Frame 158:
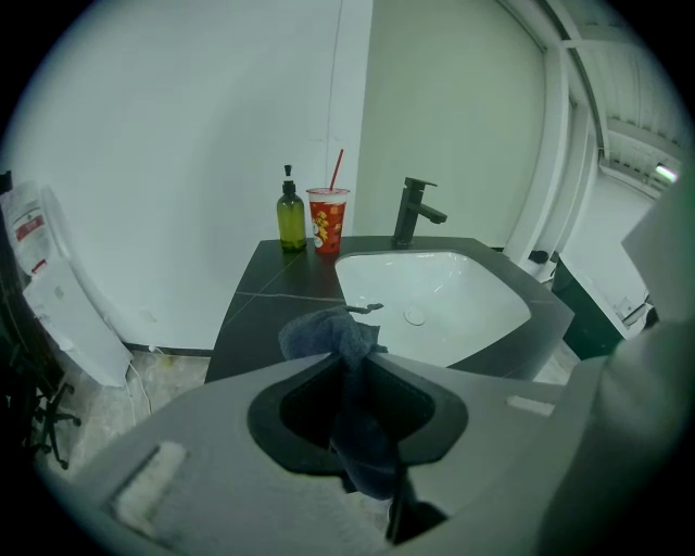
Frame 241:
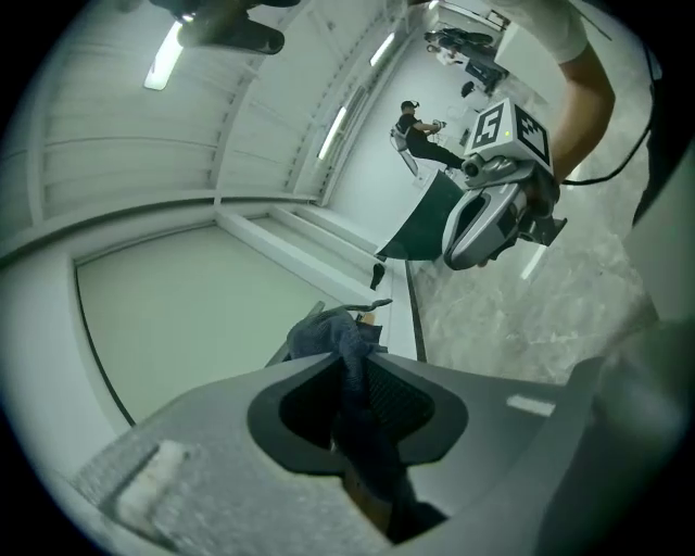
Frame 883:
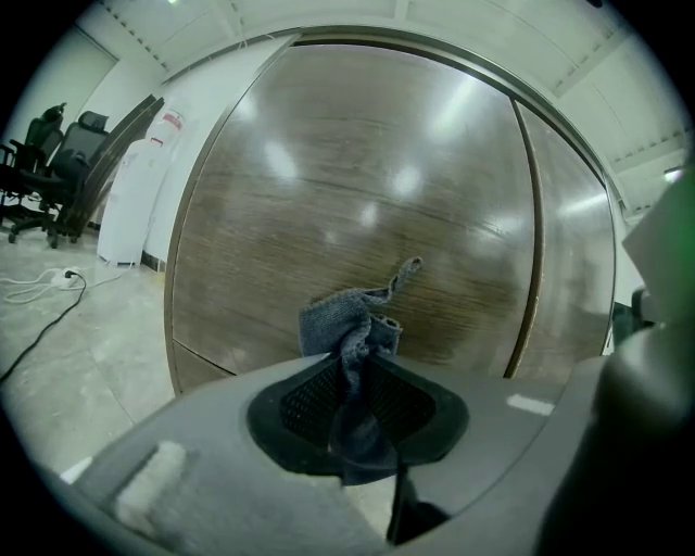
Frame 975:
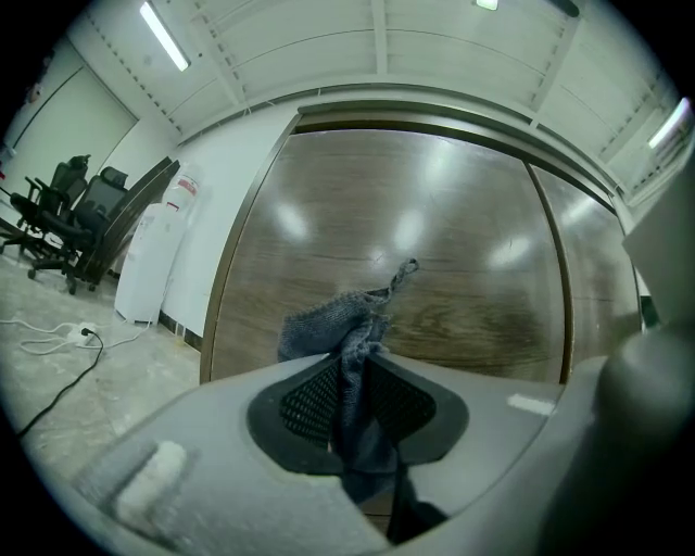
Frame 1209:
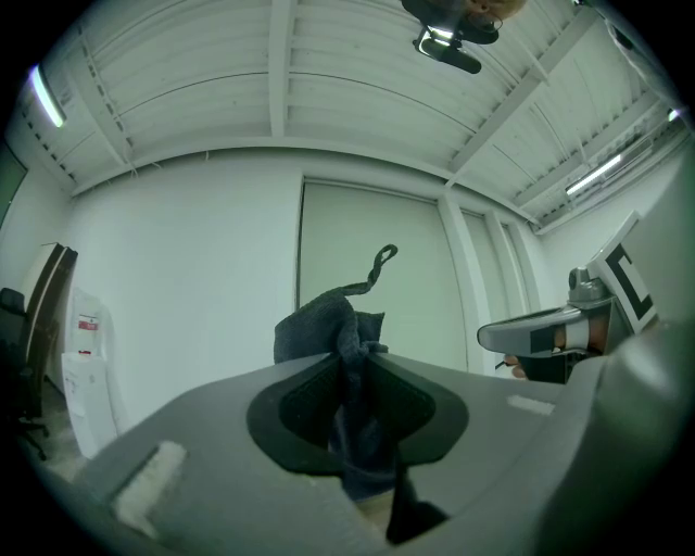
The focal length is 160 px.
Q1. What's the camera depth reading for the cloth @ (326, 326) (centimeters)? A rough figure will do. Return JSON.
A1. {"answer_cm": 10}

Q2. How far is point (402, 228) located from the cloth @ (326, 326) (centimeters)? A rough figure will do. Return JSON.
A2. {"answer_cm": 156}

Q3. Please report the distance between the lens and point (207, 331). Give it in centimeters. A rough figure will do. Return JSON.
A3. {"answer_cm": 72}

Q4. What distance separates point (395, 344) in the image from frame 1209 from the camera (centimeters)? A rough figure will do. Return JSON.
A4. {"answer_cm": 117}

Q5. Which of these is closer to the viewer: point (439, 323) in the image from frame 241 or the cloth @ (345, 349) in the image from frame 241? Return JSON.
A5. {"answer": "cloth @ (345, 349) in the image from frame 241"}

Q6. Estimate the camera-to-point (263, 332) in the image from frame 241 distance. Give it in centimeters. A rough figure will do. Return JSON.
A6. {"answer_cm": 90}

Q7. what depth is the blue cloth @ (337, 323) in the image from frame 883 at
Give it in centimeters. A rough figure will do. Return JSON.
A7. {"answer_cm": 10}

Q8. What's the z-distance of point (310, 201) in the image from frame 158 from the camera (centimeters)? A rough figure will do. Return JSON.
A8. {"answer_cm": 31}

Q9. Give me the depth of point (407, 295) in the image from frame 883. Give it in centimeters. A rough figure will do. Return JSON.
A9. {"answer_cm": 12}

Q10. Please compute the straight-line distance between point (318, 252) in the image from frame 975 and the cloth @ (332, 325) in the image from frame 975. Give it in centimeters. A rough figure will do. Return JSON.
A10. {"answer_cm": 7}

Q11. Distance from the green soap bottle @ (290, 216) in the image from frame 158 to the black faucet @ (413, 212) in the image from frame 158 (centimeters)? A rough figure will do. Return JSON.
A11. {"answer_cm": 30}

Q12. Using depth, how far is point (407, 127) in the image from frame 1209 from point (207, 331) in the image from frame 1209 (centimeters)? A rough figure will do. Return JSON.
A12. {"answer_cm": 222}

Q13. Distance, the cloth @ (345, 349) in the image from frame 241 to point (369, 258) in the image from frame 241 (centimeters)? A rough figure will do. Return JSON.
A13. {"answer_cm": 230}

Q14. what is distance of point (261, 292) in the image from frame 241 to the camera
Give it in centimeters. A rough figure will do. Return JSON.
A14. {"answer_cm": 115}

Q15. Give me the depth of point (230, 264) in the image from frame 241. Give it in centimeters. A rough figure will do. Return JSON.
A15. {"answer_cm": 122}

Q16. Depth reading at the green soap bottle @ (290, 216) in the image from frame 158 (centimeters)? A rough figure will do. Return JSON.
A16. {"answer_cm": 32}

